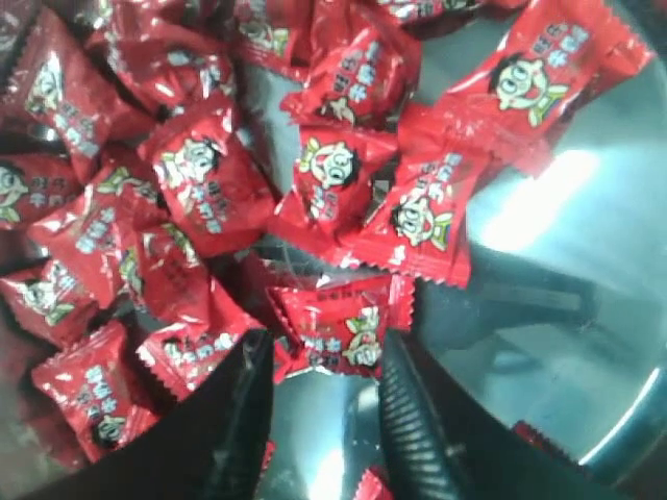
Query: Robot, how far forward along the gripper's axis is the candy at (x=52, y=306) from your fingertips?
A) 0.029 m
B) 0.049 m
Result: A) 0.029 m
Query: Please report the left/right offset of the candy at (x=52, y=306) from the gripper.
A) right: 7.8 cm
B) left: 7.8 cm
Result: B) left: 7.8 cm
